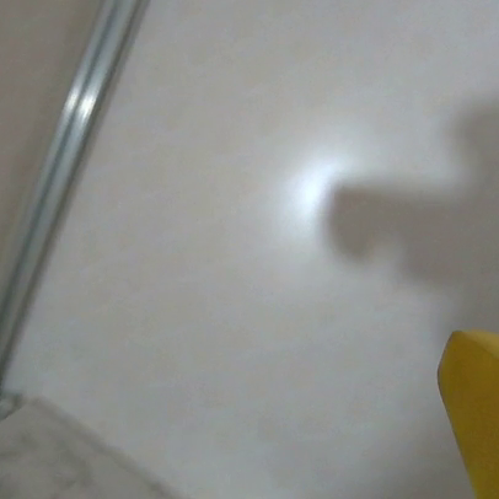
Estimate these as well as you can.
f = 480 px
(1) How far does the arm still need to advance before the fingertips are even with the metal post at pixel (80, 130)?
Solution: 413 mm
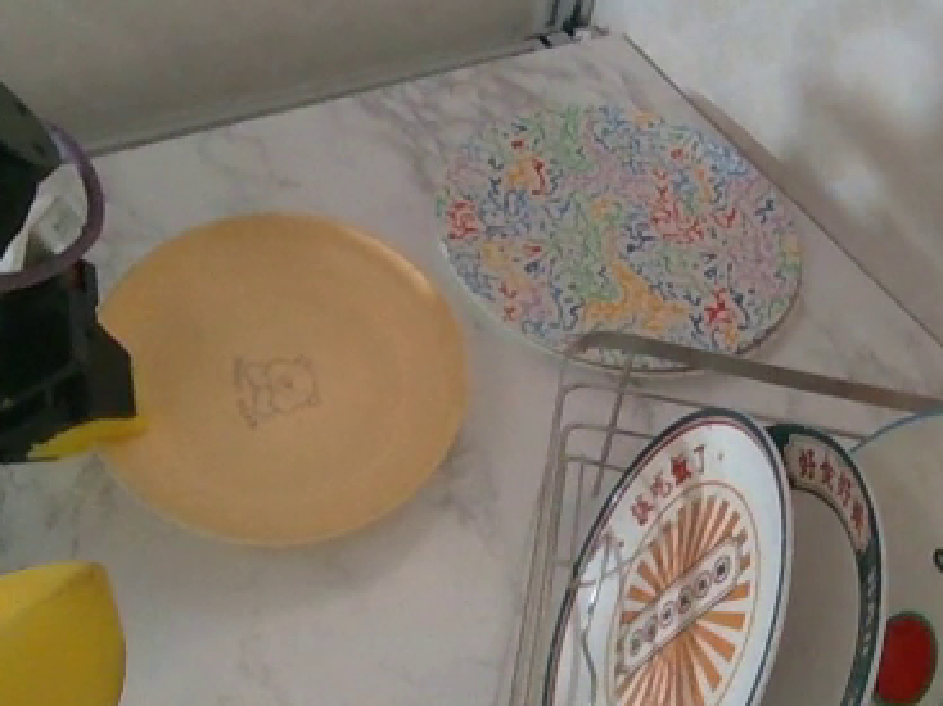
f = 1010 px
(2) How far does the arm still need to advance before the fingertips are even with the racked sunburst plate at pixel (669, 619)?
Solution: 243 mm
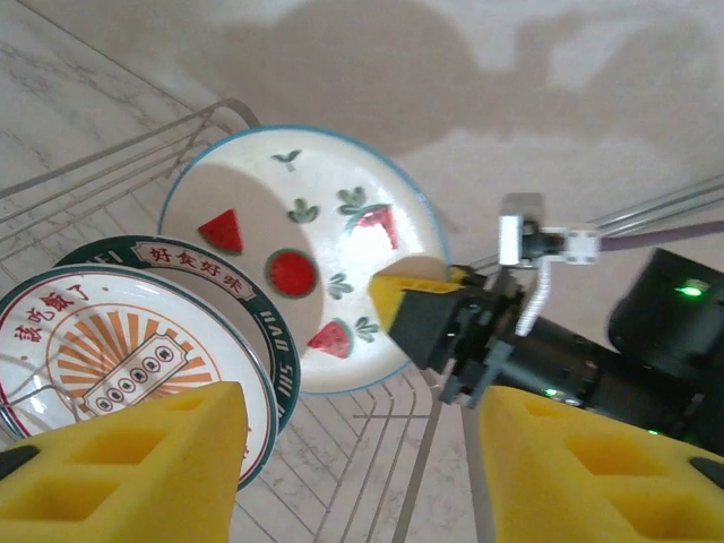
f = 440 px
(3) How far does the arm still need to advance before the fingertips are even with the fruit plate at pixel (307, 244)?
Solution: 213 mm
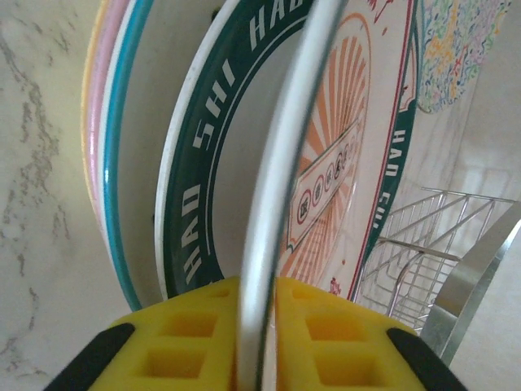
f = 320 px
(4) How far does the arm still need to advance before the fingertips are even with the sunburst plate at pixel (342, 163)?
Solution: 76 mm
